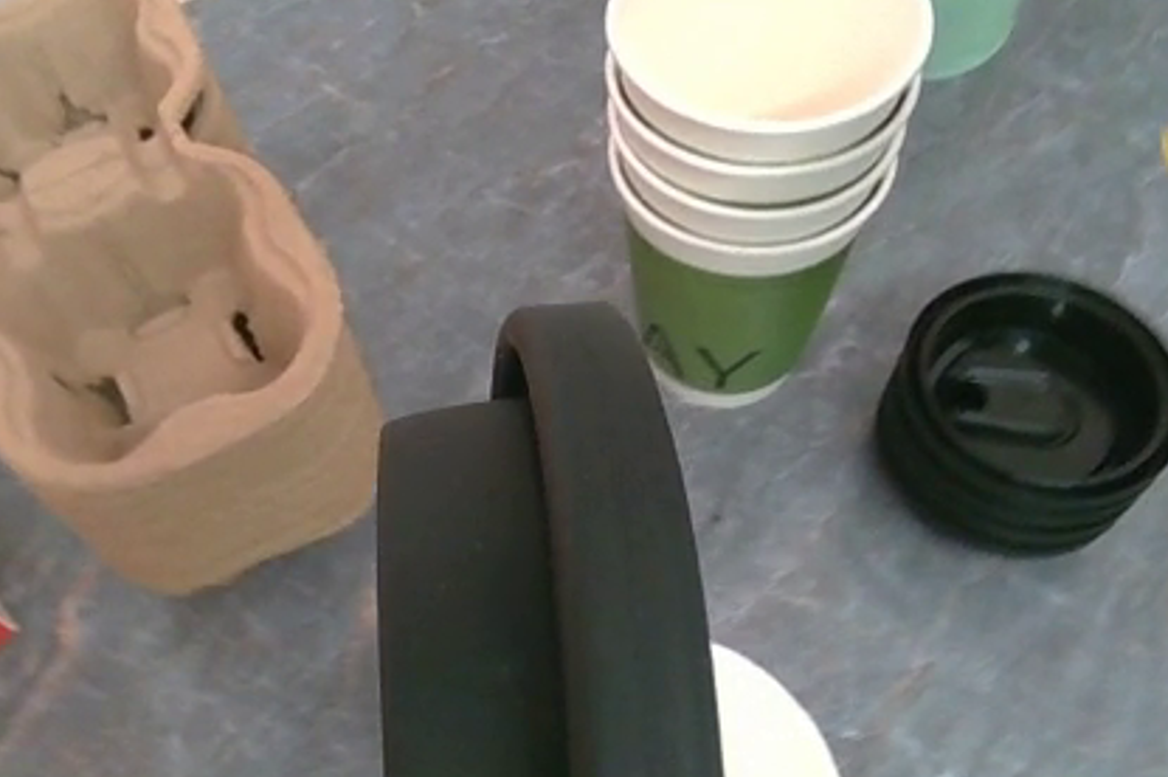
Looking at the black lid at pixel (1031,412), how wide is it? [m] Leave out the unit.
0.087
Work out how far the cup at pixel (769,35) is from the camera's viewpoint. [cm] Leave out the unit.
30.5
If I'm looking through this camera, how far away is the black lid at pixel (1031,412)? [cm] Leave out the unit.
37.1
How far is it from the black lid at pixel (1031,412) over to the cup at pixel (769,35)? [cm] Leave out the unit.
15.9
